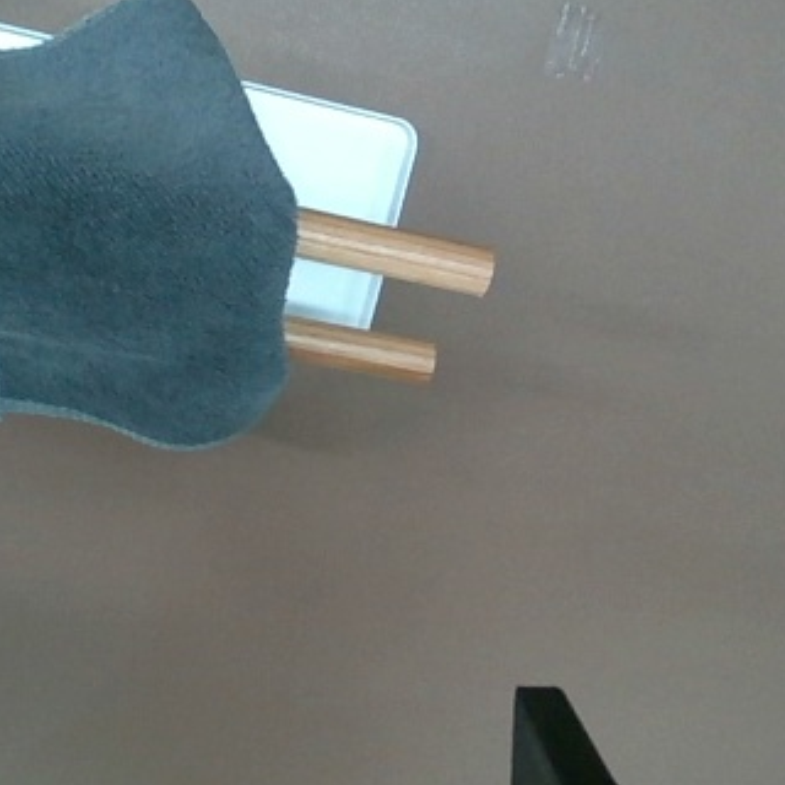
> How far is the cloth seen at (106, 224) from the end effector fingertips? (in centimeters)
14.3
